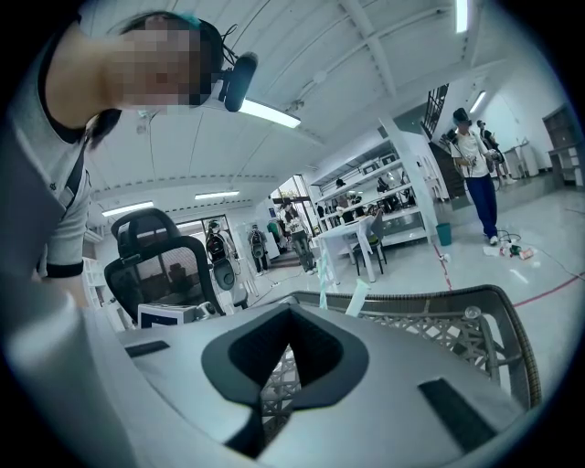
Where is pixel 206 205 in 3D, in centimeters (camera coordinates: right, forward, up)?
(-265.1, 380.5, 83.0)

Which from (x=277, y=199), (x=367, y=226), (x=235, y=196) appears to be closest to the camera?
(x=367, y=226)

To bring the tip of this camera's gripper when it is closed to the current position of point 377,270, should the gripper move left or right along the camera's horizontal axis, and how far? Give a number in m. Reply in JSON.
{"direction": "right", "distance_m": 1.063}

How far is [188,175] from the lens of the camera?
220.6 cm

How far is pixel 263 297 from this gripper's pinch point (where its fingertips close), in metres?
2.233

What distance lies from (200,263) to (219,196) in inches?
153.21

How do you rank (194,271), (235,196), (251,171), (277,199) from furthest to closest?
(277,199), (235,196), (251,171), (194,271)

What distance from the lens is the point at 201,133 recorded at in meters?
1.503

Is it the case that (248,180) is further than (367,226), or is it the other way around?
(248,180)

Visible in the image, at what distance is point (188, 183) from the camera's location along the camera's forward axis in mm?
2251

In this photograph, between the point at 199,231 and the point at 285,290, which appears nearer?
the point at 285,290

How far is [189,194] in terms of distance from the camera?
2832 millimetres

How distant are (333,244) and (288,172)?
2.621 metres

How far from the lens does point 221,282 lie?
1.572 metres

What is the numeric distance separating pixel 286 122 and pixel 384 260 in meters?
2.245

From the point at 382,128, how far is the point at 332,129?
13.039 feet

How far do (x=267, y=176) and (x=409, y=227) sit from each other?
350.5 cm

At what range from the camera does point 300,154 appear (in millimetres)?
3062

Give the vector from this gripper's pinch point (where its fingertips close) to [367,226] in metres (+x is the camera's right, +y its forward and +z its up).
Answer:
(0.928, 1.446, 0.125)

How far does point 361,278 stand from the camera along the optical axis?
1.497 m

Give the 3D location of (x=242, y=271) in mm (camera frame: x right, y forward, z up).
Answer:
(-775, 2042, -624)

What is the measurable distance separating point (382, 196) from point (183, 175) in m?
3.534

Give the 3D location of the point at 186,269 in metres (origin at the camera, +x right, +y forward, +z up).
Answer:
(-0.355, 0.391, -0.125)

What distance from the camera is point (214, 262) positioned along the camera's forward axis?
159.3 cm

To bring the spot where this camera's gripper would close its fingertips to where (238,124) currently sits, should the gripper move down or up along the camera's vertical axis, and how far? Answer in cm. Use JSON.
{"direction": "up", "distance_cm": 162.4}

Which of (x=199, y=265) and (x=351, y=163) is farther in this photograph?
(x=351, y=163)

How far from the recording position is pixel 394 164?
1609mm
